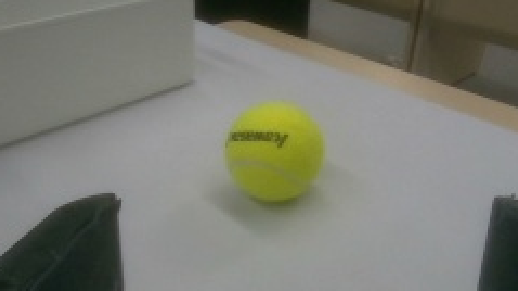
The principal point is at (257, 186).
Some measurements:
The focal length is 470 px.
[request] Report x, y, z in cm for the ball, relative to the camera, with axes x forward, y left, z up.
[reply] [29.3, -1.2, 2.2]
